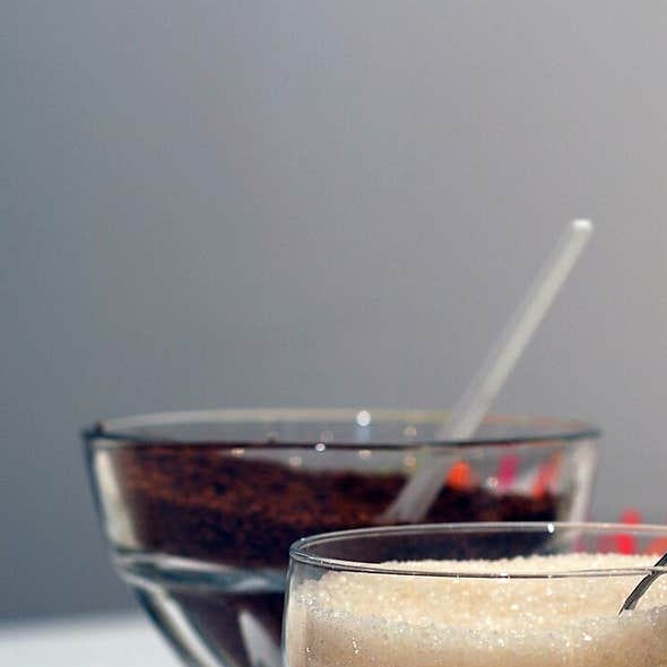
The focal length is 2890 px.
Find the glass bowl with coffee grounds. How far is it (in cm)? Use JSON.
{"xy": [230, 631], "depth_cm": 68.8}
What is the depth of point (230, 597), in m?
0.68
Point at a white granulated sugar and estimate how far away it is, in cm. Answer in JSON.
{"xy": [528, 652], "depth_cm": 55.1}
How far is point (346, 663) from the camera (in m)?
0.56
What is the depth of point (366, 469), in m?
0.68
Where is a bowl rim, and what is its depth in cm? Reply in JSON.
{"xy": [335, 415], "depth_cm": 74.0}
